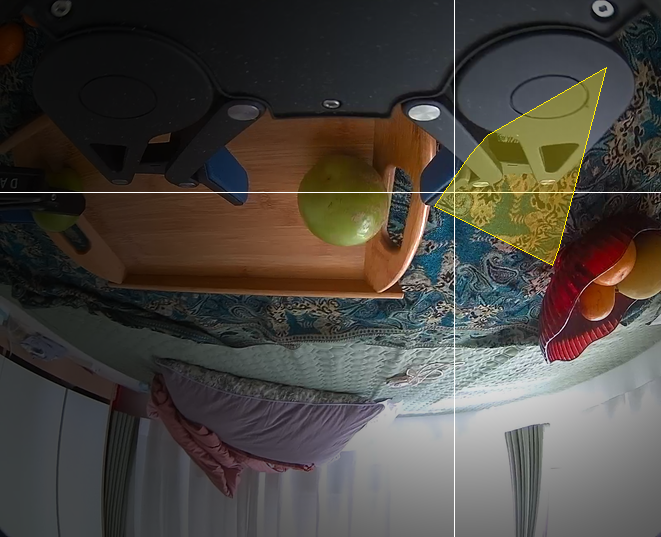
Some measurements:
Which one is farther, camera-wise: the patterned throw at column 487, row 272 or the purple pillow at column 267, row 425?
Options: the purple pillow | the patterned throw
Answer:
the purple pillow
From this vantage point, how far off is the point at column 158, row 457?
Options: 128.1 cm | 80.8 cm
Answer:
128.1 cm
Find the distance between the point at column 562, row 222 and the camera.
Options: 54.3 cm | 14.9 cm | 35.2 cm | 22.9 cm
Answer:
22.9 cm
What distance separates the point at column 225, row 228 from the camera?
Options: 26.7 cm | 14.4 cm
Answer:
26.7 cm
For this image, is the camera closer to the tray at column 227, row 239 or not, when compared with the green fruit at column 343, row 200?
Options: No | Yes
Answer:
No
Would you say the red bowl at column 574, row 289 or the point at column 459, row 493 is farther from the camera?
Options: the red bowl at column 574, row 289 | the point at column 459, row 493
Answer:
the point at column 459, row 493
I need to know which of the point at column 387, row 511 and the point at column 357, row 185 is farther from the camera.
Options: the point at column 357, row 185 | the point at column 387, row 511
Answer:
the point at column 387, row 511
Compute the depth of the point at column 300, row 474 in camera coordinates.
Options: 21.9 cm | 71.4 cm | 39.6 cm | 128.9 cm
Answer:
128.9 cm
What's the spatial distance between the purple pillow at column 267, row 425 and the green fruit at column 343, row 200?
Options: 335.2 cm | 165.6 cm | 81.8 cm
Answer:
81.8 cm
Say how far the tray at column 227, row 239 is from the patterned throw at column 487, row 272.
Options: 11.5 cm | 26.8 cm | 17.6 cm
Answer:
26.8 cm
